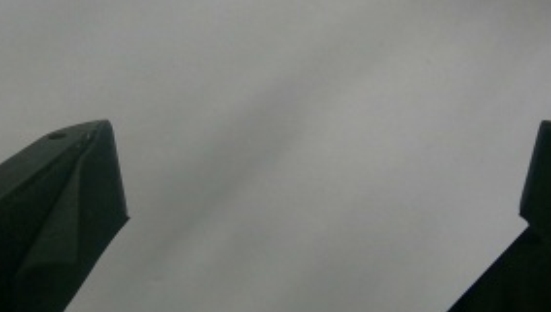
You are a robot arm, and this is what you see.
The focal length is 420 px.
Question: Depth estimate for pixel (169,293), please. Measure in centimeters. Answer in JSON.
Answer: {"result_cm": 17.7}

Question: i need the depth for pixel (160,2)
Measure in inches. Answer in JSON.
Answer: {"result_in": 6.5}

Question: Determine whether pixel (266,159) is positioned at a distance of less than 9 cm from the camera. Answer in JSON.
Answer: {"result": false}

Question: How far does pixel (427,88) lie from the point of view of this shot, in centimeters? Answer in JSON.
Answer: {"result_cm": 18.8}

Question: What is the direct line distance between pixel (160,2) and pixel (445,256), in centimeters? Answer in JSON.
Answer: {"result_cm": 17.0}

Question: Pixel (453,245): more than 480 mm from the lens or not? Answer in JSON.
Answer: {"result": false}

